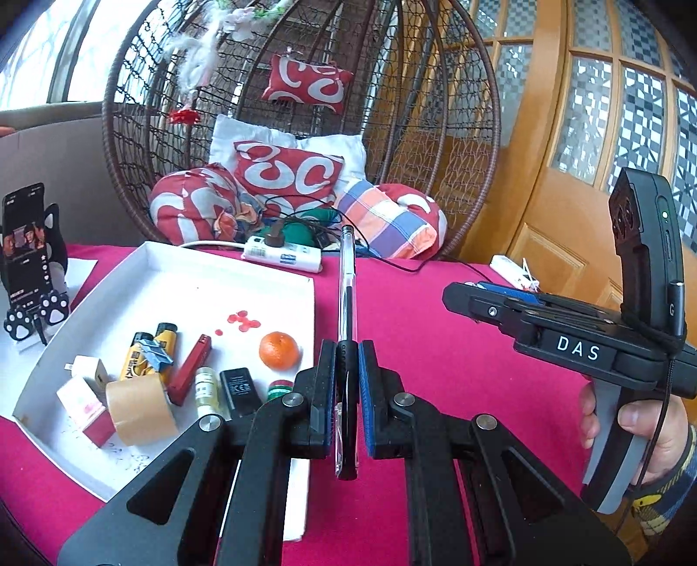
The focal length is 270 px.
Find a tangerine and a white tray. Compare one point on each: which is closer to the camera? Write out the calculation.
Tangerine: at (279, 352), depth: about 24.5 cm
White tray: at (192, 289), depth: about 31.2 cm
Comparison: 24.5 < 31.2
Answer: tangerine
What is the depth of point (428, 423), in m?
0.066
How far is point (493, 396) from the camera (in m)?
0.290
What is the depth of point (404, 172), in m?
0.879
